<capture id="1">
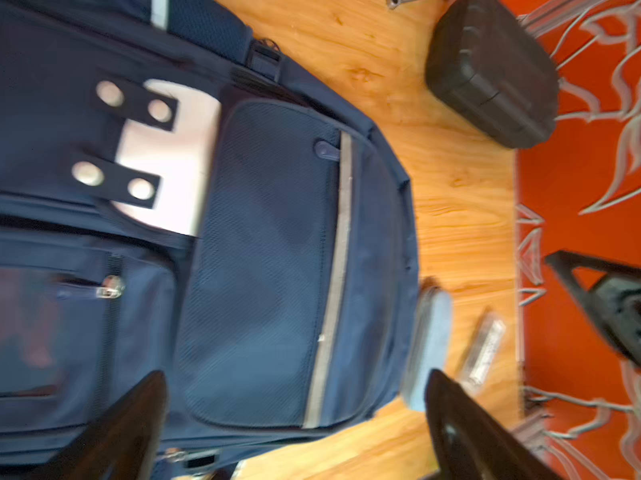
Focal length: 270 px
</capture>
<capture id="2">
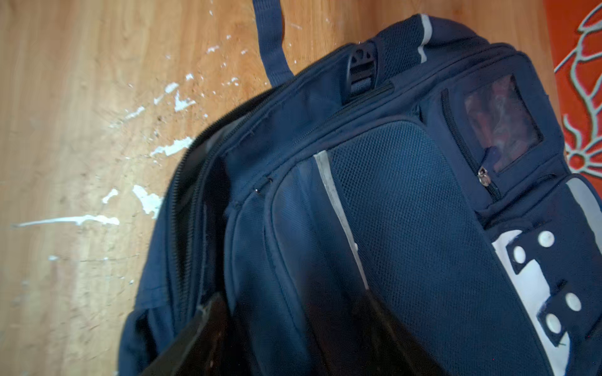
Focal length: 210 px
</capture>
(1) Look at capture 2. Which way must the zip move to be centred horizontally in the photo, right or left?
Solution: left
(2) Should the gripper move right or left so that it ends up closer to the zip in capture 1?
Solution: left
